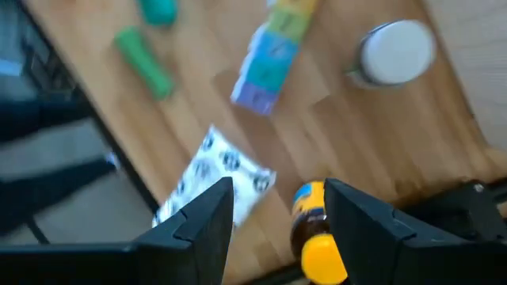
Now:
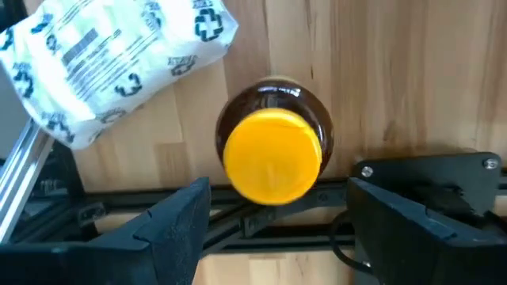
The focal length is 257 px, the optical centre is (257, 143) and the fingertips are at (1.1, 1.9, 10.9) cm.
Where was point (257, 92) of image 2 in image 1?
[305, 222]
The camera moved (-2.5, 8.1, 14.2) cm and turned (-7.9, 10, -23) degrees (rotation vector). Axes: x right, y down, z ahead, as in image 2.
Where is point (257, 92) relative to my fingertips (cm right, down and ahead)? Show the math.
Match in image 1: (305, 222)
Lens distortion: small
Corrected for the turn = (305, 222) rotated by (7.9, -10, 23) degrees = (234, 188)
Shift in y = 188 − 92 = 96 px
Pixels from centre = 188 − 143 = 45 px
Depth = (focal length × move down − pixels from centre × move ahead) ÷ shift = (257 × 8.1 − 45 × 14.2) ÷ 96 = (2081.7 − 639) ÷ 96 = 1442.7 ÷ 96 = 15.0 cm
Right of the camera = (x − centre x) × depth ÷ focal length = (257 − 257) × 15.0 ÷ 257 = 0.0 cm
Down from the camera = (y − centre y) × depth ÷ focal length = (92 − 143) × 15.0 ÷ 257 = -3.0 cm
From the fingertips = (right, down, depth) − fingertips = (0.0, -3.0, 15.0) − (1.1, 1.9, 10.9) = (-1.1, -4.9, 4.1) cm
Would the fingertips close on that exact spot? no
